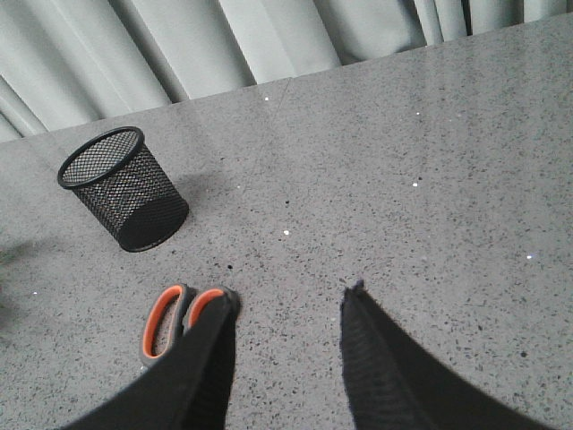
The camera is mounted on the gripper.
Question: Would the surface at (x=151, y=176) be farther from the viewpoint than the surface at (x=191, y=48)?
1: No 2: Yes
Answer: 1

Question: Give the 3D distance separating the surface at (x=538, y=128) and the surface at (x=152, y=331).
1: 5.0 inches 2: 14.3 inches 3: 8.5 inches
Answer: 2

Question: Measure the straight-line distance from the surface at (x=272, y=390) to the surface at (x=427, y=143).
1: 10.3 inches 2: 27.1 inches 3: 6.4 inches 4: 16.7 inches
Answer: 1

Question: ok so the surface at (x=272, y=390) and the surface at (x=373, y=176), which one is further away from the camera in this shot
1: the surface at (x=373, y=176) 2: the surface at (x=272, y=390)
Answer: 1

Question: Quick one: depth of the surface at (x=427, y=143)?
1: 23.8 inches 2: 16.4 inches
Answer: 2

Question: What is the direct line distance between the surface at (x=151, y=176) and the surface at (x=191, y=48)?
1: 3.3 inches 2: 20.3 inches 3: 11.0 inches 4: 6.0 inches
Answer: 3

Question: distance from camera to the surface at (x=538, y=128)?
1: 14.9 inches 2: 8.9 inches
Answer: 1

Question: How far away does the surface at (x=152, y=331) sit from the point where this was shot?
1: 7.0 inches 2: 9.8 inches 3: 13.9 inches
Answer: 3

